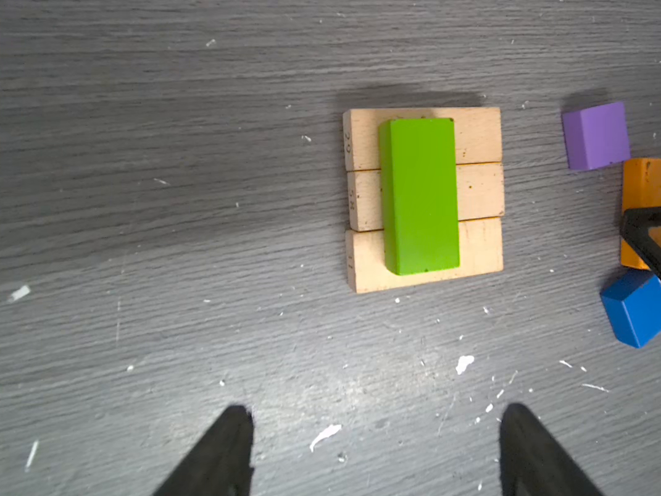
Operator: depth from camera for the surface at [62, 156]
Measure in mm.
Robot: 164 mm
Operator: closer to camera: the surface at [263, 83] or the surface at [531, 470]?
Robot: the surface at [531, 470]
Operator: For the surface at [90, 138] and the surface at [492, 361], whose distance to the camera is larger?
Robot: the surface at [492, 361]
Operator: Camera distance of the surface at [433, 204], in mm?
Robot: 169 mm
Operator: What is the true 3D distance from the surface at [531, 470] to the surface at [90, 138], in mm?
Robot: 174 mm
